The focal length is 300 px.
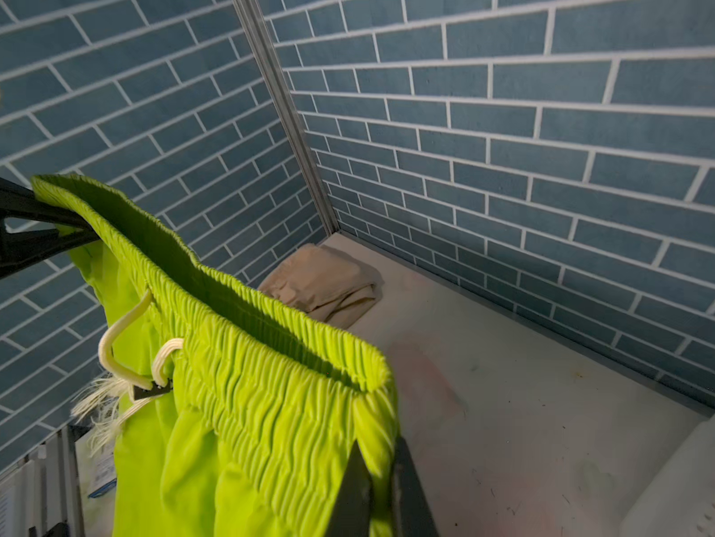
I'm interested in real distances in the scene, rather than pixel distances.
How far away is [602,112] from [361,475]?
386 millimetres

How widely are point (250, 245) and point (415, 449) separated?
1.931 ft

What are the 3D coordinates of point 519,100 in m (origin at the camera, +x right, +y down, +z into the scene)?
(0.192, -0.186, 0.352)

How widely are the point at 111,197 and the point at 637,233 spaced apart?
0.533 m

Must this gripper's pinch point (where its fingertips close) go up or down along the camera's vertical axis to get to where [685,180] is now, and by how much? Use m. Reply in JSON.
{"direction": "up", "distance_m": 0.134}

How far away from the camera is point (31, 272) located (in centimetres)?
55.2

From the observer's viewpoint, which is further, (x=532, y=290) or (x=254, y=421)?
(x=532, y=290)

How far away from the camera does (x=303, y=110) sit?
27.86 inches

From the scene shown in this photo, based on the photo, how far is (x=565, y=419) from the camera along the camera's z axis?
41.2cm

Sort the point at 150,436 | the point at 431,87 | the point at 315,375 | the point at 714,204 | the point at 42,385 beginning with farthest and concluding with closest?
the point at 42,385, the point at 431,87, the point at 714,204, the point at 150,436, the point at 315,375

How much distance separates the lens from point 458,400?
0.473m

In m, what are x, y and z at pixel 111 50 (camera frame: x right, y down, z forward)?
(-0.393, -0.327, 0.523)

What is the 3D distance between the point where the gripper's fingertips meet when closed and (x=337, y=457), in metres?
0.025

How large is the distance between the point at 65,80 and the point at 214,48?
240mm

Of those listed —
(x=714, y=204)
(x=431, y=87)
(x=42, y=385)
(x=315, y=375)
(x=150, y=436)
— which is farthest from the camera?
(x=42, y=385)

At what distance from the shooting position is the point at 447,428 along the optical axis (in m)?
0.448

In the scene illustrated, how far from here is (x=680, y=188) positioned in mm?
281

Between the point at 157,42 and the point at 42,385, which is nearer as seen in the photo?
the point at 157,42

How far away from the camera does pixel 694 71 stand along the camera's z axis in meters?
0.234

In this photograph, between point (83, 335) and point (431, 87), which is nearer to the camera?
point (431, 87)

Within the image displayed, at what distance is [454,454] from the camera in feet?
1.383

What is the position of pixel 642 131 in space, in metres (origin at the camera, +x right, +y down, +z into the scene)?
(0.277, -0.125, 0.280)

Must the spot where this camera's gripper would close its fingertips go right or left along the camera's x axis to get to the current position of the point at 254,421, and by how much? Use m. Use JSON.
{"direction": "left", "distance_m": 0.049}

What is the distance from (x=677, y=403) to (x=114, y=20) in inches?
39.13

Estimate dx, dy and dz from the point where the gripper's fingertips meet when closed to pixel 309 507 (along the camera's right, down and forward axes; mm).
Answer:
(-23, 33, 23)

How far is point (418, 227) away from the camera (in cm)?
64.8

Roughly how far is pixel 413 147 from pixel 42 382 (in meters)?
0.814
